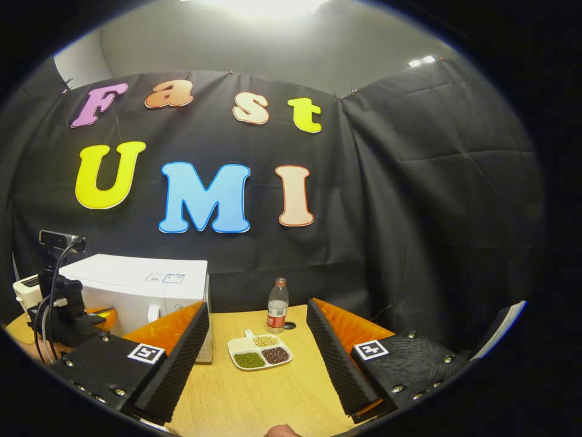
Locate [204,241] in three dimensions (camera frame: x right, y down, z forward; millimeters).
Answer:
(-324, 100, 670)

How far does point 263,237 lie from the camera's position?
776 millimetres

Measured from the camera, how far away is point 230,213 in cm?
72.5

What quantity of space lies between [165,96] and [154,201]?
583 millimetres

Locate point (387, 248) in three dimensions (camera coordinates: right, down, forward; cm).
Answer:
(44.3, 14.7, 79.9)

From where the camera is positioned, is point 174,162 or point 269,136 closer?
point 174,162

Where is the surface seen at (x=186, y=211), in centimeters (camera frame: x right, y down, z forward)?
(-38.9, -3.2, 65.2)

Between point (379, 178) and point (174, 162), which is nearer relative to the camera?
point (174, 162)

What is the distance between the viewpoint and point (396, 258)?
0.764 metres

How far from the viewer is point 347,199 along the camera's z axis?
0.929 m

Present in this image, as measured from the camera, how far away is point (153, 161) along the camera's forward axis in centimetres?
58.5

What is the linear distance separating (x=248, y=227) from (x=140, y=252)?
1.453ft

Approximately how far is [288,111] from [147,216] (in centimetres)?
86.6

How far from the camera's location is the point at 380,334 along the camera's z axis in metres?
0.086

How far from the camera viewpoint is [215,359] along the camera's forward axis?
0.347 meters

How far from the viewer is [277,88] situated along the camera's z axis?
860mm

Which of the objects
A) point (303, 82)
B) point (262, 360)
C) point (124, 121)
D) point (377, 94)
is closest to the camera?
point (262, 360)

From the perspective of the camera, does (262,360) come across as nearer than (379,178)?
Yes

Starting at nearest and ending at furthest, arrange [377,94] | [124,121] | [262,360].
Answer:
[262,360], [124,121], [377,94]

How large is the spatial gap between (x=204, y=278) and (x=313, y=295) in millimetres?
577

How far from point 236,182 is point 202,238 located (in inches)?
11.14

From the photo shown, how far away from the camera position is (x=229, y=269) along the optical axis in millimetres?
703

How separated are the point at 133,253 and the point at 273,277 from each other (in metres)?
0.579
